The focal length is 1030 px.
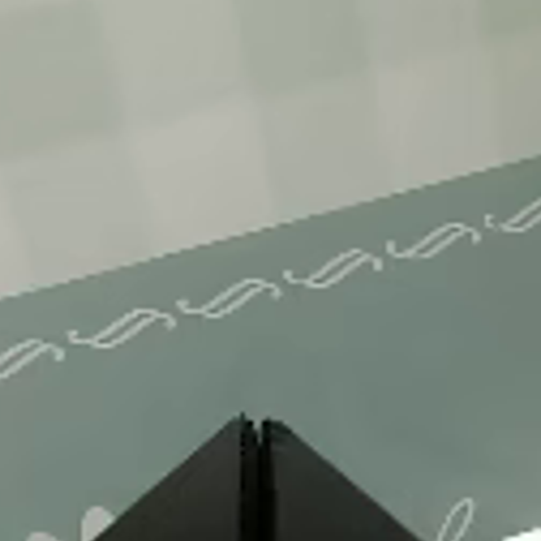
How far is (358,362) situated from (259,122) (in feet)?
0.280

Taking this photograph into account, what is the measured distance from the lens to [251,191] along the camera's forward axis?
32.3 cm

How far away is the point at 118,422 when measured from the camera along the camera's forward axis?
32.2cm

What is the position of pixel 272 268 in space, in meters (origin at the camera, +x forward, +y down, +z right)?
(0.328, -0.001, 0.001)

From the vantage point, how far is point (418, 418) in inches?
13.76

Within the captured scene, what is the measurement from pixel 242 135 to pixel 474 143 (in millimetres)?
78

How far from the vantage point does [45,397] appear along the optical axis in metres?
0.315

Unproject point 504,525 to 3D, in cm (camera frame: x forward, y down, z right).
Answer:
(36.5, 9.1, 8.3)

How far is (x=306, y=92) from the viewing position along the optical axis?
0.323 metres

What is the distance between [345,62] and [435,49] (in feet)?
0.101

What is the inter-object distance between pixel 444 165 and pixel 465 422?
3.51 inches

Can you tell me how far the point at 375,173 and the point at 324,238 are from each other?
0.027 meters

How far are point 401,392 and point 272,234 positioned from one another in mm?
71

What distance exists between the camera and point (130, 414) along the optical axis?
32.3 centimetres

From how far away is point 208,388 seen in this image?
32.8 centimetres

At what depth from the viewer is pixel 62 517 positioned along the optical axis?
32.2 centimetres

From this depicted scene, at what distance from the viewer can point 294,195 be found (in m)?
0.326

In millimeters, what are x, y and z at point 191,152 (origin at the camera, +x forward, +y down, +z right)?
(316, -36, -24)
